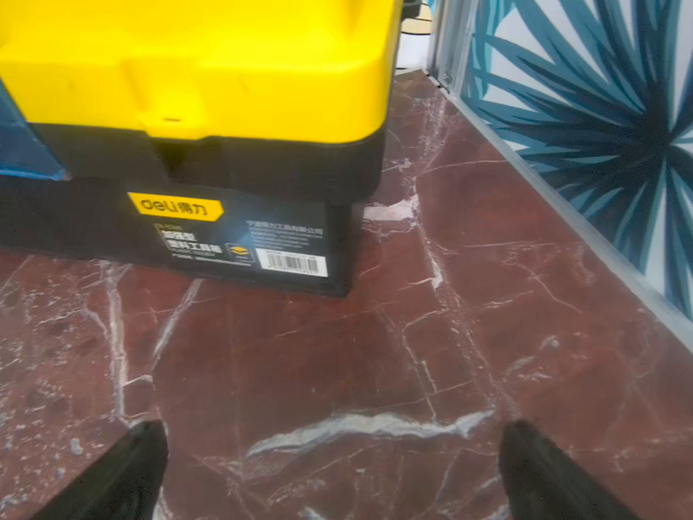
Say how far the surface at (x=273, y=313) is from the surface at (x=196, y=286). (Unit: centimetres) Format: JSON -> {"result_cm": 6.2}
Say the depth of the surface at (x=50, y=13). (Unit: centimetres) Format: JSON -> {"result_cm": 11.6}
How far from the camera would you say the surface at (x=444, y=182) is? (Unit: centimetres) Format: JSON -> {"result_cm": 30.4}
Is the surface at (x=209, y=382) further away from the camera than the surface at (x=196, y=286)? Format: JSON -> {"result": false}
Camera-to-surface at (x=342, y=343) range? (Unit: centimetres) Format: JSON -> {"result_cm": 22.3}
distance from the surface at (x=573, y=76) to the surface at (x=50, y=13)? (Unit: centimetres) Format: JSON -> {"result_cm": 36.3}
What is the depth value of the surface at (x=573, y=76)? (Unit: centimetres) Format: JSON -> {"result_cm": 30.7}
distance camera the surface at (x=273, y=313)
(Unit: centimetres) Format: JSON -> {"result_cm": 23.6}
